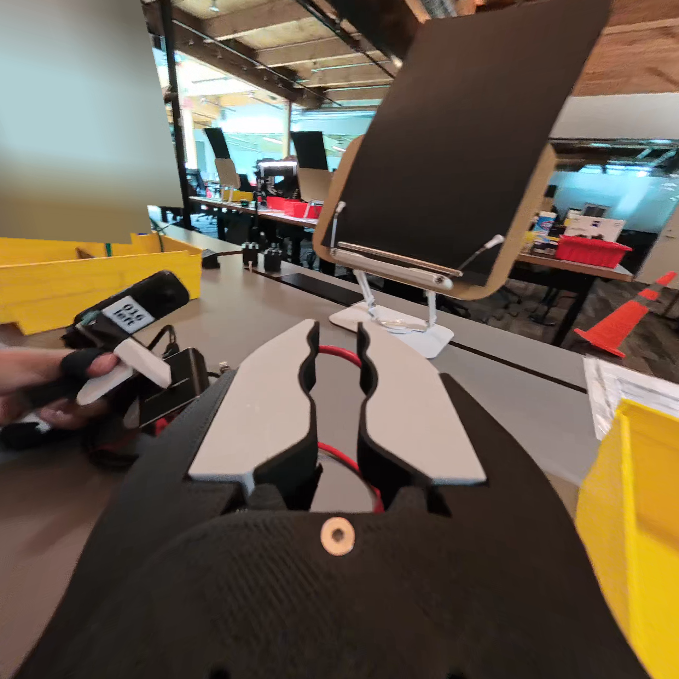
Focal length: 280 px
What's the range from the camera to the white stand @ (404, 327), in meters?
0.573 m
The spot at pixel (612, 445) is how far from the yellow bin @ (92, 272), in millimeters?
651 mm
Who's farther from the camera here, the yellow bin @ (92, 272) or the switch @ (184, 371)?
the yellow bin
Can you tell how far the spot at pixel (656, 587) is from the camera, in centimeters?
21.3 cm
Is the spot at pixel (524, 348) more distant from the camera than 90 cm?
no
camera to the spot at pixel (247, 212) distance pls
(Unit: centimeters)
247.5 cm
